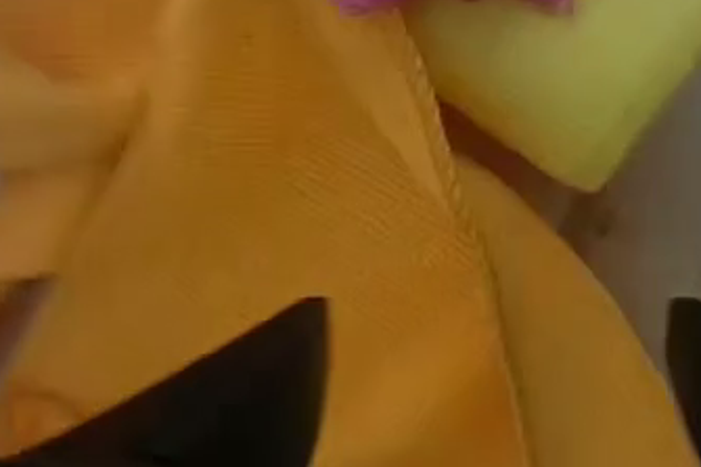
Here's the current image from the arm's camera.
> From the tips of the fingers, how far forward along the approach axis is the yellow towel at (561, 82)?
2.1 cm
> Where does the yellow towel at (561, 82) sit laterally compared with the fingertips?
Right by 1.0 cm
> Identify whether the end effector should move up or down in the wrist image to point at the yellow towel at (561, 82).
Up
